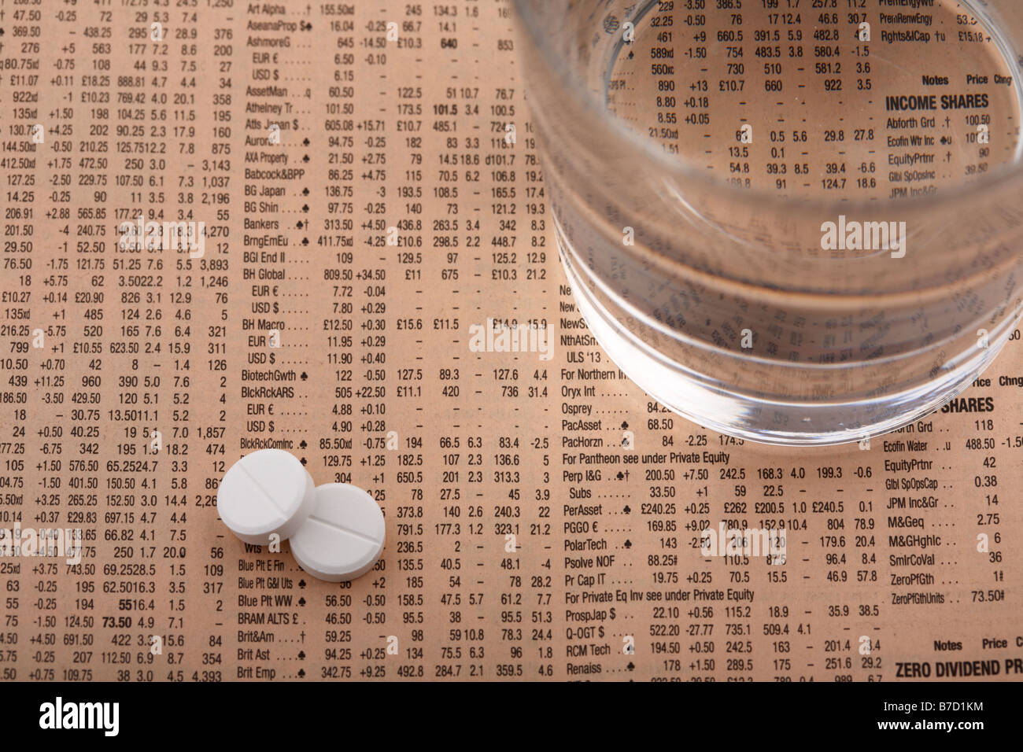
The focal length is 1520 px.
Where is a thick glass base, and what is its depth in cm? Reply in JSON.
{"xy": [760, 409], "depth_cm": 19.9}
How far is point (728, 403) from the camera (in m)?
0.20
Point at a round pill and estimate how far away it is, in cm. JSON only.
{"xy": [265, 496], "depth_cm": 19.5}
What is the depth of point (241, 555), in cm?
20.1
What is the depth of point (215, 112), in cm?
21.6
